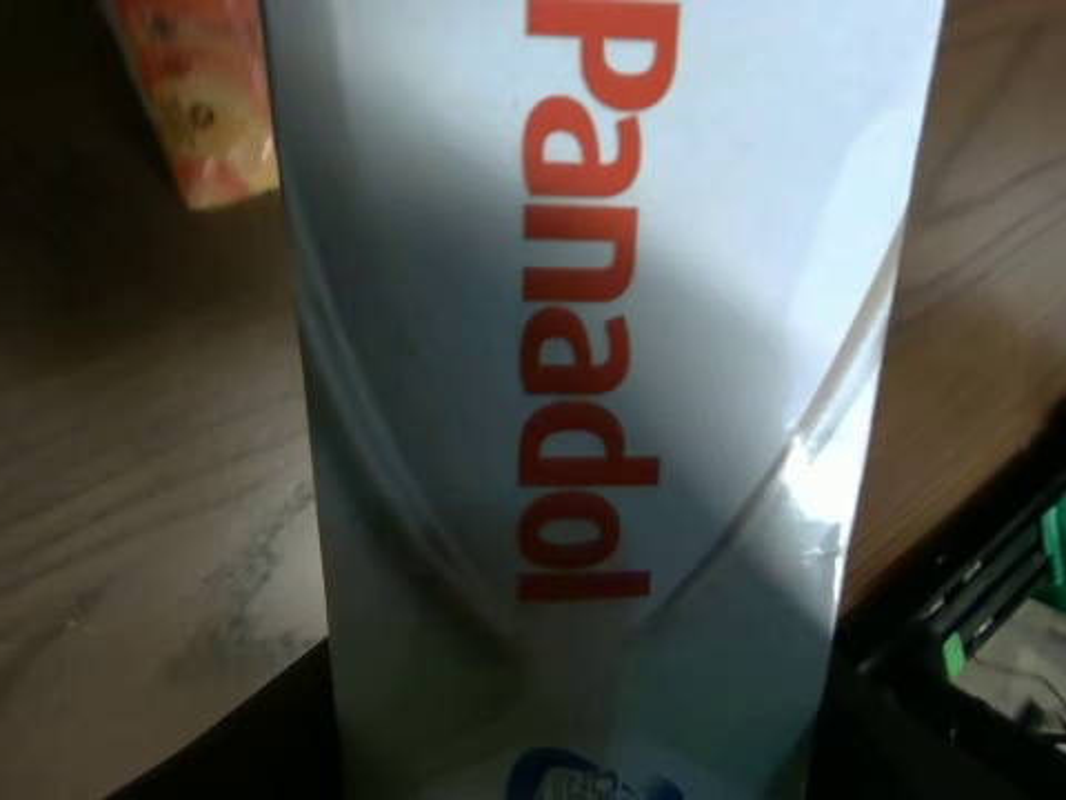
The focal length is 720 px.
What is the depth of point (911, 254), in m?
0.306
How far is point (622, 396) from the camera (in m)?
0.061
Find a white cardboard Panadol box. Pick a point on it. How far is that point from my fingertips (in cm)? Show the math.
Where the fingertips would meet: pixel (566, 656), depth ≈ 9.5 cm
White cardboard Panadol box: pixel (596, 176), depth ≈ 5.6 cm
Ahead = object depth - fingertip depth = 5.6 - 9.5 = -3.9 cm
Right of the fingertips ≈ 0.3 cm
Down from the fingertips ≈ -5.1 cm
Straight-line distance = √(ahead² + right² + down²) = √((-3.9)² + 0.3² + (-5.1)²) = 6.4 cm
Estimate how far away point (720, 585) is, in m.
0.066
